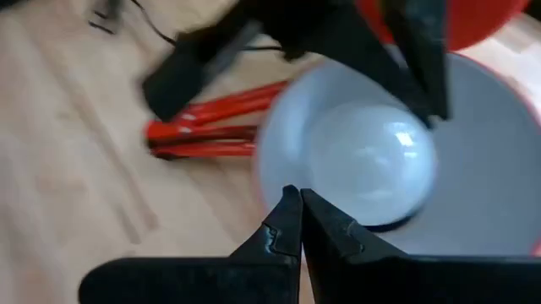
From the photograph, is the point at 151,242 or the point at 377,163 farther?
the point at 151,242

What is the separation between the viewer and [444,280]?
3.5cm

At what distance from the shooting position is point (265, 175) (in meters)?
0.135

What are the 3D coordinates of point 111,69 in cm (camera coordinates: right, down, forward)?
(-19.1, -9.8, 31.7)

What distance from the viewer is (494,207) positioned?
11.7 centimetres

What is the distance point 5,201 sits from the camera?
0.266 m

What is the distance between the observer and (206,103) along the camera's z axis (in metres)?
0.274

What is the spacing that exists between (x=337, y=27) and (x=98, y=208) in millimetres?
267

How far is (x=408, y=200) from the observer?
12.4 centimetres

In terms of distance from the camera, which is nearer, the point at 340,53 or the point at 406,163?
the point at 340,53

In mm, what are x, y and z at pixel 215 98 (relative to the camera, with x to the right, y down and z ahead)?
(-62, -58, 289)

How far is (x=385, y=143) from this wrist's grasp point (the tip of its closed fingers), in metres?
0.051

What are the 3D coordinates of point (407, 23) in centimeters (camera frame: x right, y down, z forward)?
(4.5, -4.4, 9.3)

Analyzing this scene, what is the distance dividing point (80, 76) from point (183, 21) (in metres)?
0.136

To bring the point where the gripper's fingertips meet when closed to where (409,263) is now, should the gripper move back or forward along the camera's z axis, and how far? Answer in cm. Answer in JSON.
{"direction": "back", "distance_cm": 7.5}

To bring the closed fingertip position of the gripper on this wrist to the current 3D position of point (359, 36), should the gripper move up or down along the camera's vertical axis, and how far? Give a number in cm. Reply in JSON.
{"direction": "up", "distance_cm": 5.8}

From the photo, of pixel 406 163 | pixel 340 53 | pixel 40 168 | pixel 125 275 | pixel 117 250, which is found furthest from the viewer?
pixel 40 168

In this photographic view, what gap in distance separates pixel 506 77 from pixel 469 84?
0.705ft

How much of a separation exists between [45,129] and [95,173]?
0.087m

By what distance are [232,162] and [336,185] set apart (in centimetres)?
15.2

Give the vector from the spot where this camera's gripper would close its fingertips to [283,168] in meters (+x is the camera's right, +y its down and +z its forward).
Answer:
(-0.006, -0.011, 0.027)

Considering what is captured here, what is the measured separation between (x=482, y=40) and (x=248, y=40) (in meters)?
0.187

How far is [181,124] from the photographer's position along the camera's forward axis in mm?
257

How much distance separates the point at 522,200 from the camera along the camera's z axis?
116 mm

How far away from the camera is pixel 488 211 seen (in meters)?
0.117

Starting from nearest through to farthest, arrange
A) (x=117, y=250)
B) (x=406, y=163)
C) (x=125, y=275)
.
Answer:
(x=125, y=275), (x=406, y=163), (x=117, y=250)

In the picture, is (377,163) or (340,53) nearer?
(340,53)
